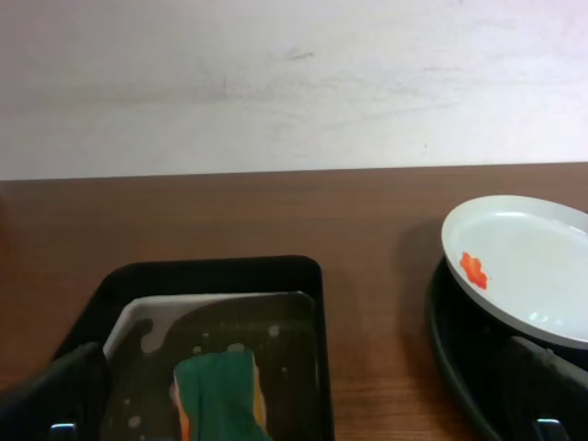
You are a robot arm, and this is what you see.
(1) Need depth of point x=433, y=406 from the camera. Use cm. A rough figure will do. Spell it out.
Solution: Twenty-seven centimetres
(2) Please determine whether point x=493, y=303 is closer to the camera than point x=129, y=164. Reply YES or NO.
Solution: YES
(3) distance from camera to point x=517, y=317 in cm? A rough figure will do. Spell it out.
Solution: Twenty-nine centimetres
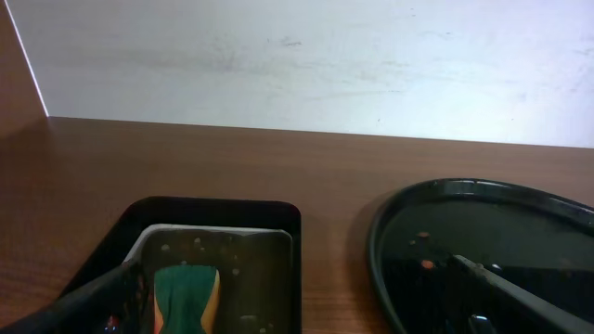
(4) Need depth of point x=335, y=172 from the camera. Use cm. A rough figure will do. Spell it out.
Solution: Fifty centimetres
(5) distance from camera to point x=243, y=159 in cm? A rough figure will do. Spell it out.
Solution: Fifty-two centimetres
